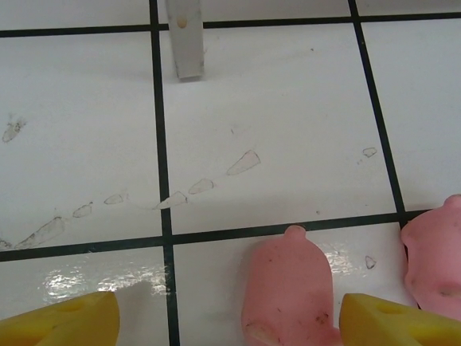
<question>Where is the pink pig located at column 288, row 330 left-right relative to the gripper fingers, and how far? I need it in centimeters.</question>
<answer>right: 1.8</answer>
